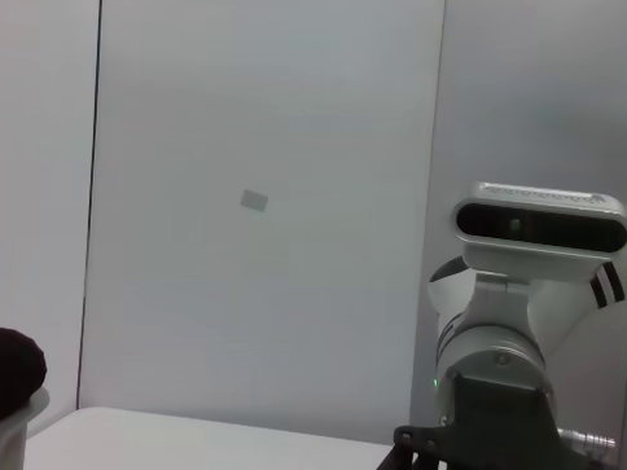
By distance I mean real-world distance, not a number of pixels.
Operator: Measure how far the spot at 48,277 and the spot at 378,75 are from each other. Use a full sentence.
Robot: The segment joining the spot at 48,277 and the spot at 378,75 has a length of 42.9 centimetres.
Operator: Estimate depth: the spot at 328,350. Use a full sentence.
Robot: The estimated depth of the spot at 328,350 from the camera is 93.1 centimetres.
Operator: depth from camera for the spot at 48,277
Use a full sentence.
Robot: Seen from the camera, the spot at 48,277 lies at a depth of 82.9 centimetres.
Operator: Need the farther of the spot at 552,14 and the spot at 410,77 from the camera. Use a full sentence.
Robot: From the camera's viewpoint, the farther of the spot at 552,14 and the spot at 410,77 is the spot at 552,14.
Operator: The spot at 378,75 is less than 70 centimetres from camera, true?
Robot: no
Operator: The spot at 95,218 closer than 200 centimetres to the lens?
Robot: yes
Operator: Depth to the spot at 338,118, please. Use a full sentence.
Robot: The distance from the camera to the spot at 338,118 is 91.0 centimetres.
Operator: What is the direct line distance between the spot at 410,77 and the spot at 552,14? Use a full sentence.
Robot: The real-world distance between the spot at 410,77 and the spot at 552,14 is approximately 62.9 centimetres.
